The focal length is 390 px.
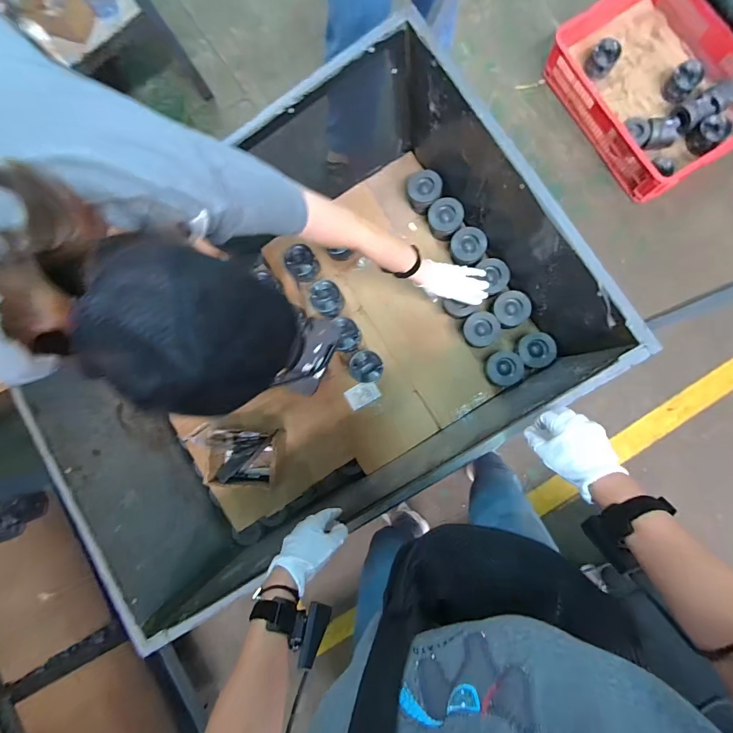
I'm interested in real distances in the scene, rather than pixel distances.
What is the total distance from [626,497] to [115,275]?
58.2 centimetres

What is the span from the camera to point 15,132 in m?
0.401

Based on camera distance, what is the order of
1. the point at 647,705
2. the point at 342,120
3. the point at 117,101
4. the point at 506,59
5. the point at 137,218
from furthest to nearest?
the point at 506,59
the point at 342,120
the point at 117,101
the point at 137,218
the point at 647,705

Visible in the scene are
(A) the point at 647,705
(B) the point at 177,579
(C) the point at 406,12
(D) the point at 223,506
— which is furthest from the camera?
(D) the point at 223,506

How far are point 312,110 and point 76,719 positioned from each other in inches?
79.70

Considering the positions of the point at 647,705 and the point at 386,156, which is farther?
the point at 386,156

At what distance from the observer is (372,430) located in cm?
107.4

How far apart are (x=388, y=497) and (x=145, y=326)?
523 mm

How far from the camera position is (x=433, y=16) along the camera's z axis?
28.50 inches

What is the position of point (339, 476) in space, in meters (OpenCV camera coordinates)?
(-0.073, 0.300, 1.049)

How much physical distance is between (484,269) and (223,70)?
4.500 ft

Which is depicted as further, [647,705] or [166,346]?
[166,346]

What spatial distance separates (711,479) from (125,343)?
171.6cm

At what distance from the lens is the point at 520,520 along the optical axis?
2.145ft

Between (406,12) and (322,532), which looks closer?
(322,532)

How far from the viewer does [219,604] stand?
739mm

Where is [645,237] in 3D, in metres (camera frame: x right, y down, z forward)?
(0.938, -0.433, 1.293)

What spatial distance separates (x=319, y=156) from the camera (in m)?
1.357

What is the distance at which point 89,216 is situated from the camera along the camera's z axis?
38.1 cm

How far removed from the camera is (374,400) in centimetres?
107.4

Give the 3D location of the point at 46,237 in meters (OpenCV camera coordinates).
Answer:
(-0.304, -0.123, 0.367)

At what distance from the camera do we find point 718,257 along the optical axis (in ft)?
4.038

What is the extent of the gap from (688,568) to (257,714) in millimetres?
447
